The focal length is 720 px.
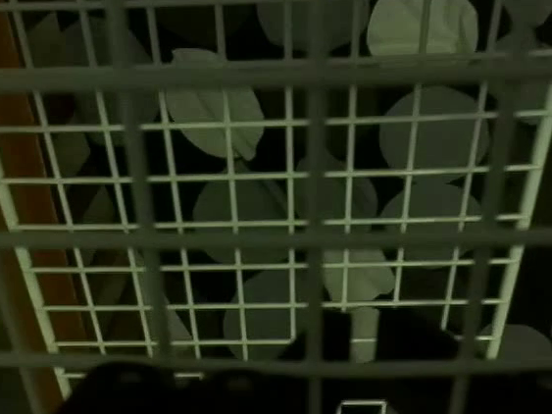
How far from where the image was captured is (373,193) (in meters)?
0.692

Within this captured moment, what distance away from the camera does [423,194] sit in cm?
69.3

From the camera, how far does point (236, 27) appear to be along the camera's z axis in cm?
65.5

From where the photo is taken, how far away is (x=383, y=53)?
0.656 metres

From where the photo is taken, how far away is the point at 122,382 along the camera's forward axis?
0.393ft

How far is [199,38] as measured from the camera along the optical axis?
65.1cm

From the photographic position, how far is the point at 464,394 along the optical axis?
148mm

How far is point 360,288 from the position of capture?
0.767 m

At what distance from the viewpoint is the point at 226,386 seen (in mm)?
122
